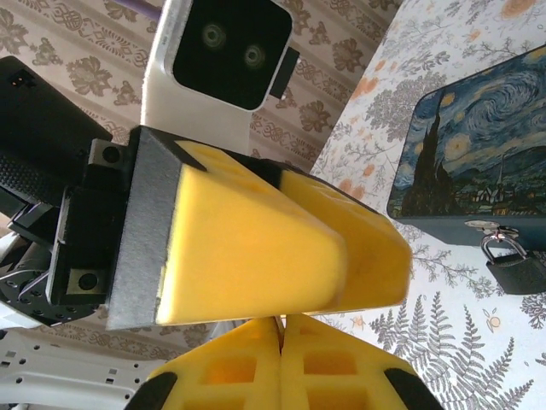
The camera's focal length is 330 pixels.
**Question:** Does reaching the padlock mean moving the hand left or right?
**Answer:** right

**Question:** Along the approach direction, how far must the gripper still advance to reach the padlock?
**Answer:** 11.8 cm

